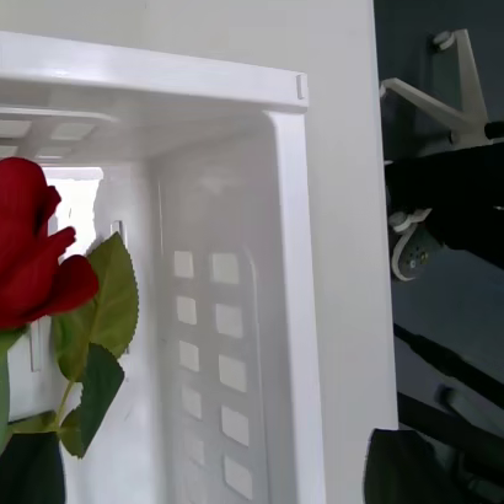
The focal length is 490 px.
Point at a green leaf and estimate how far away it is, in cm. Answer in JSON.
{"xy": [111, 318], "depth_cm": 24.9}
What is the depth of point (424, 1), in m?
1.574
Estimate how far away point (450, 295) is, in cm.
159.0
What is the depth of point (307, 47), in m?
0.353
